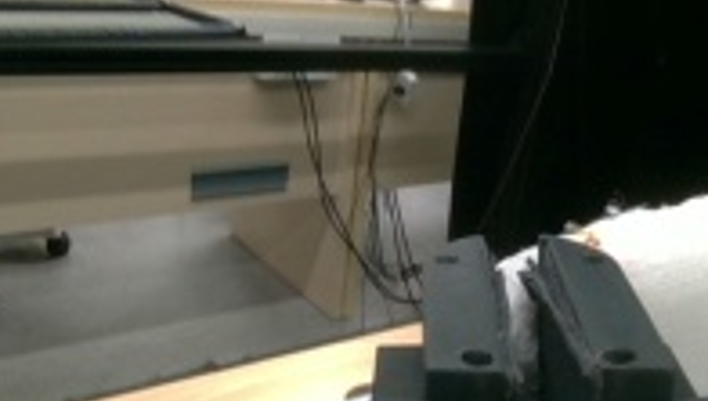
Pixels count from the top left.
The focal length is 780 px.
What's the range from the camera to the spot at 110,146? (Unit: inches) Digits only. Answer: 57.6
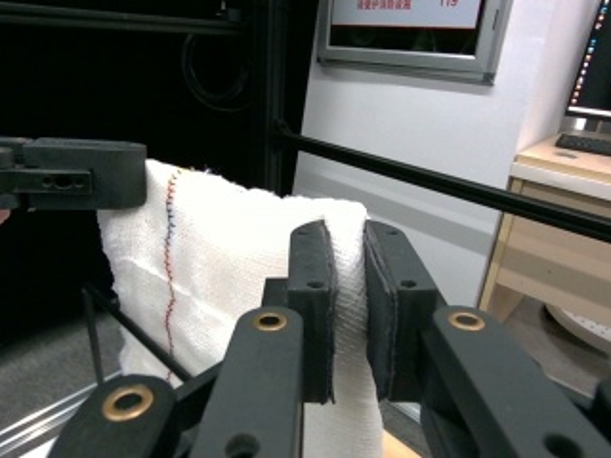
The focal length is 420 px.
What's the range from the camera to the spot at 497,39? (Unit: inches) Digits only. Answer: 42.2
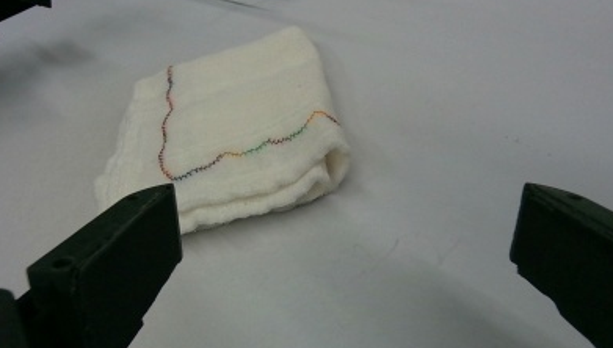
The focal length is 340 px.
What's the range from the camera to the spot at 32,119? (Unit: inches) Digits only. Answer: 11.0
